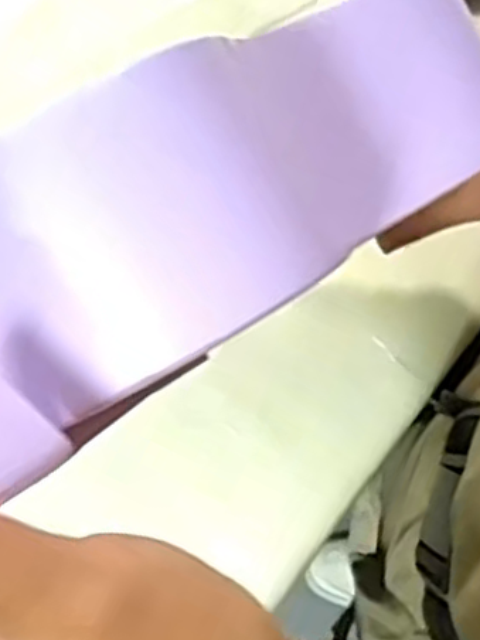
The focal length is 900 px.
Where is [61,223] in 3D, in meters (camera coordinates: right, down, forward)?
(-0.037, -0.021, 0.194)

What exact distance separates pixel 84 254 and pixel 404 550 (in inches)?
13.04

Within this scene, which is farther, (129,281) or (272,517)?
(272,517)

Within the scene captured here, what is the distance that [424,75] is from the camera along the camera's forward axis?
0.300 meters

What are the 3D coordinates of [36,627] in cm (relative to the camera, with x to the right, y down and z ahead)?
(-3.4, 5.1, 15.8)

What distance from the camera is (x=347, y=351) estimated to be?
1.674 ft

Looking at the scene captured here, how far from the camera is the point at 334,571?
1155 mm

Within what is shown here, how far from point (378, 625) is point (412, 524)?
2.75 inches

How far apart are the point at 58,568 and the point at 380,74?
0.628 feet

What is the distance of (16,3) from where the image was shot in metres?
0.550

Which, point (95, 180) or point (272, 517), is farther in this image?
point (272, 517)

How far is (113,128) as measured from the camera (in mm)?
198

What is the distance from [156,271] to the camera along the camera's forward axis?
199 millimetres

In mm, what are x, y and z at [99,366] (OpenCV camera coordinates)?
(-29, 9, 195)

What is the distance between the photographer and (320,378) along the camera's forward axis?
0.509 metres

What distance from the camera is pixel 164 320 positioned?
19.8cm

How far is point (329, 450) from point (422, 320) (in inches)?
3.56

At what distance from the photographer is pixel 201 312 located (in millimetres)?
201

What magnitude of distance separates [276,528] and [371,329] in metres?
0.121

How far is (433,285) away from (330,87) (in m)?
0.258

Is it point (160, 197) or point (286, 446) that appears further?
point (286, 446)
